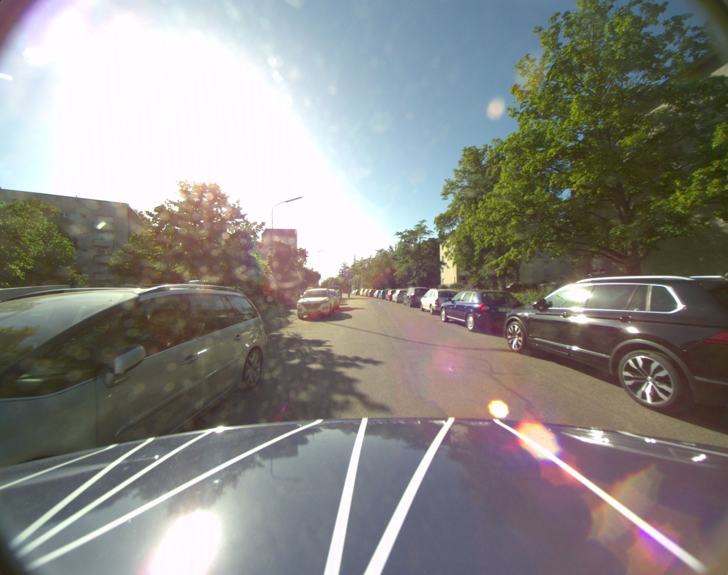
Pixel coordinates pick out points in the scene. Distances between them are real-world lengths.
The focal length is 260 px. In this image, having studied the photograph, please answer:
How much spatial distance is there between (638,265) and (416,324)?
13.2m

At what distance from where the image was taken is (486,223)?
13.4 m

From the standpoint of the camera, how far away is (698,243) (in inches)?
554

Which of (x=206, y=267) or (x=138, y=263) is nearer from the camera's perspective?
(x=206, y=267)

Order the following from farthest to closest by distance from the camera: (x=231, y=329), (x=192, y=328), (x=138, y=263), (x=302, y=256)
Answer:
(x=138, y=263), (x=302, y=256), (x=231, y=329), (x=192, y=328)

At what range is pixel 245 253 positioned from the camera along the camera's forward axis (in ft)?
43.5

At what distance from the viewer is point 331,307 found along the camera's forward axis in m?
15.6

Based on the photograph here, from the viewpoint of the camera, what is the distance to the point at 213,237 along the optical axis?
12.3 m

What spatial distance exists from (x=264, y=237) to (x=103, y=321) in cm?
7108

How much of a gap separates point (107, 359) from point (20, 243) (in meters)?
22.7

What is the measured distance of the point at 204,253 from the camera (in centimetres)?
1182

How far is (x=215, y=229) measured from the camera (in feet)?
42.3

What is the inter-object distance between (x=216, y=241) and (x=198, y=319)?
10.2 meters

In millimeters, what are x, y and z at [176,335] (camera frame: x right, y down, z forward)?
(-1998, 482, 2704)

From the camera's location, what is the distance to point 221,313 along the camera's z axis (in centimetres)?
361

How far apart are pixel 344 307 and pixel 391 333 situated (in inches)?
552

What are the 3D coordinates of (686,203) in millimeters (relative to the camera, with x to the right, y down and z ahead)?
(9980, -2698, 7938)

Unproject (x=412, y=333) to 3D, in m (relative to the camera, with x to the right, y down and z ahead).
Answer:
(1.59, 1.46, 8.69)

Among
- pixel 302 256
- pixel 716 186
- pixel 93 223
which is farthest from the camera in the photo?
pixel 93 223

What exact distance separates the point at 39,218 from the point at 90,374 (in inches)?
1355

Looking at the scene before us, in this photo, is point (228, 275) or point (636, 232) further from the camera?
point (228, 275)

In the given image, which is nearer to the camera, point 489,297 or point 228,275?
point 489,297

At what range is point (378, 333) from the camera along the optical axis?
8.67 metres
